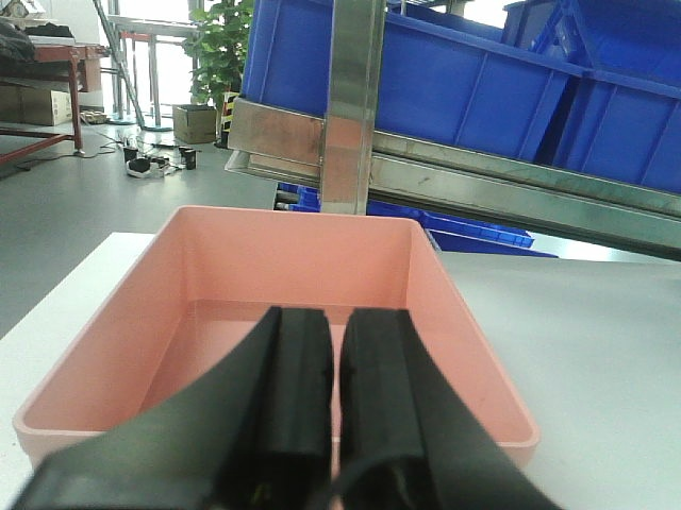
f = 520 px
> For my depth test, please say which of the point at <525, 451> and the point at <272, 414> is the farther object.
the point at <525, 451>
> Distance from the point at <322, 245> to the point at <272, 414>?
473 millimeters
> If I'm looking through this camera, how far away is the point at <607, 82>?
740 millimeters
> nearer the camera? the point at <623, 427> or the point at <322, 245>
the point at <623, 427>
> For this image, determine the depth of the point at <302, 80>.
703 millimeters
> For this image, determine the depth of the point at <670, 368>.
513 millimeters
